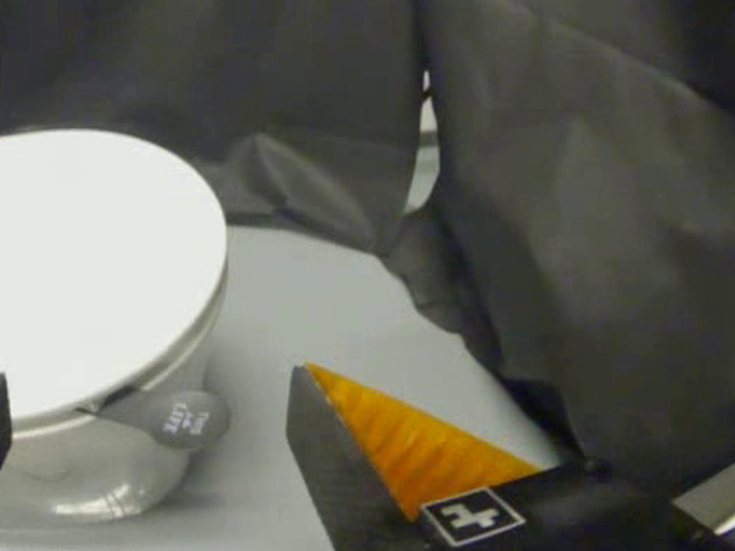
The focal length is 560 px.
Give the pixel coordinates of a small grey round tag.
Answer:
(177, 418)

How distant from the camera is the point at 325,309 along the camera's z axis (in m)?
0.954

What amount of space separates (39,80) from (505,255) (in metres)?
0.918

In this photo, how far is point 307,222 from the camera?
1.128m

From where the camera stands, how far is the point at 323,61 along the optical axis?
0.969 m

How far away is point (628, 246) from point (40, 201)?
600 mm

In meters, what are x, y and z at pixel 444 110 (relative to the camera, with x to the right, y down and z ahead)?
(0.134, -0.286, 0.851)

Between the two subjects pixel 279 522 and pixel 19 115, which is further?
pixel 19 115

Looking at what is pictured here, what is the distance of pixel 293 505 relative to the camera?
65.7 cm

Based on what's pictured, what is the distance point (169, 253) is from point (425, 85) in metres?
0.722

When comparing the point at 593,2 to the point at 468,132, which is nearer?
the point at 593,2

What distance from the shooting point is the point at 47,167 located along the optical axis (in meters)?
0.429

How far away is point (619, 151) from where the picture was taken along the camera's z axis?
0.571 meters

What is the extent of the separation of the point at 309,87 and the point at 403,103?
0.189 meters

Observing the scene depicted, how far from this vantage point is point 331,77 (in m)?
0.984

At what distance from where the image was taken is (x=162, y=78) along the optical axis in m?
0.959

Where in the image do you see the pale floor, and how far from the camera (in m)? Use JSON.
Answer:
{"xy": [314, 309], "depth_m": 0.950}

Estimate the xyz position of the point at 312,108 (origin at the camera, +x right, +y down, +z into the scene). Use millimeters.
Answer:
(-98, -369, 1040)

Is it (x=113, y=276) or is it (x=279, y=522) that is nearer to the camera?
(x=113, y=276)
